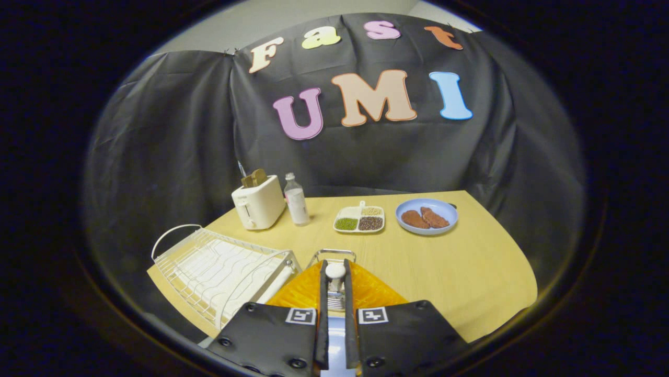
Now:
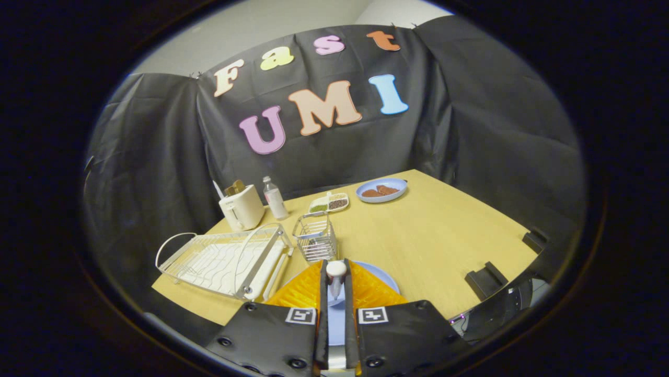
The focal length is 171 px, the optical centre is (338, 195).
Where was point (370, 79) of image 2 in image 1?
[430, 74]
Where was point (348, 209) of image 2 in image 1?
[381, 233]
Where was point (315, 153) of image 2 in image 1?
[355, 148]
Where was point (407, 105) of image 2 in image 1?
[471, 112]
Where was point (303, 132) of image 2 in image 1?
[344, 122]
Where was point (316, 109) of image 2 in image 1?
[364, 98]
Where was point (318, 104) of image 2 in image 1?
[366, 92]
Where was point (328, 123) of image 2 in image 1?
[376, 117]
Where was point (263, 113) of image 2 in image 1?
[301, 94]
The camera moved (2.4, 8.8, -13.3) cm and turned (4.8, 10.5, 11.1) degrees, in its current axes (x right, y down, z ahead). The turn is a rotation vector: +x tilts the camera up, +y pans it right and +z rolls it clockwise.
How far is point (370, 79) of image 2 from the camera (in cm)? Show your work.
In image 1: (430, 74)
Lens distortion: too large to triangulate
Estimated depth ≈ 75.6 cm
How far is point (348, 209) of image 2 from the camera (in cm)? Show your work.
In image 1: (381, 233)
Lens distortion: too large to triangulate
Estimated depth ≈ 60.0 cm
